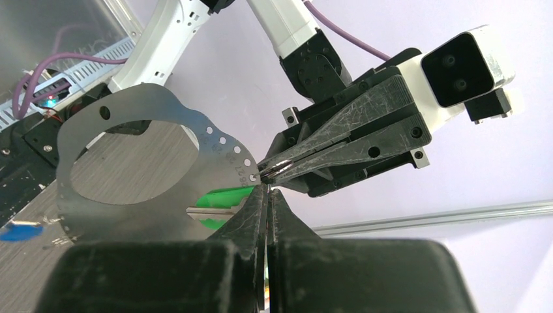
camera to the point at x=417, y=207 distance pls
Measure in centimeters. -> Around 90.4 cm.
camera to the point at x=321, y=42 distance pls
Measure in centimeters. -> Around 29.7 cm.
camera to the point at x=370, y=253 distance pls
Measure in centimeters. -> Around 3.4 cm.
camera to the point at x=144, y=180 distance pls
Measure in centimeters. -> Around 62.5 cm.
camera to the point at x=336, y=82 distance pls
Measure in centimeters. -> Around 28.3 cm.
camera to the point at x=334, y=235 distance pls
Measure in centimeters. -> Around 103.3 cm.
